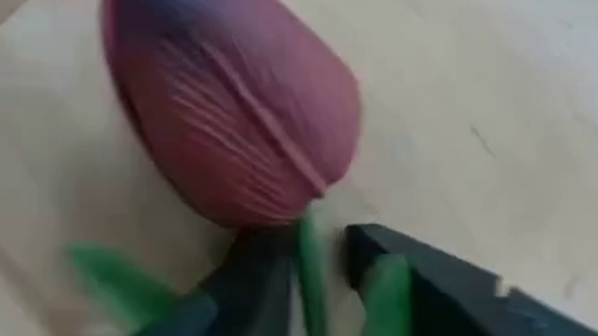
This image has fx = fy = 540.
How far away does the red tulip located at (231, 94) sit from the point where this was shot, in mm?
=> 77 millimeters
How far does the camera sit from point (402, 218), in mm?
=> 103 millimeters
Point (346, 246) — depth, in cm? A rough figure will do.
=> 10 centimeters
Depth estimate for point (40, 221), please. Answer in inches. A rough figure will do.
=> 4 inches
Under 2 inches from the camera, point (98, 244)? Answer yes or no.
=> no
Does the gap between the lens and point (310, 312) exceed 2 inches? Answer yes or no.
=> yes
